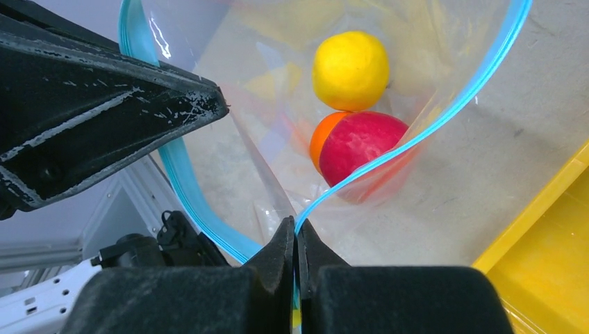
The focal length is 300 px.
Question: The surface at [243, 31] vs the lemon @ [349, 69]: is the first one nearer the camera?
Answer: no

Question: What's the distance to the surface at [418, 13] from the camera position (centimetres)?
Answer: 36.2 centimetres

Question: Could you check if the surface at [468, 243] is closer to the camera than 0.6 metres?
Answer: yes

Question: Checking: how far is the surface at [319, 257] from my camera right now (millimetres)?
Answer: 92 millimetres

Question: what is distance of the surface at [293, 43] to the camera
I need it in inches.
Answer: 17.6 inches

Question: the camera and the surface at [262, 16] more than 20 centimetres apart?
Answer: yes

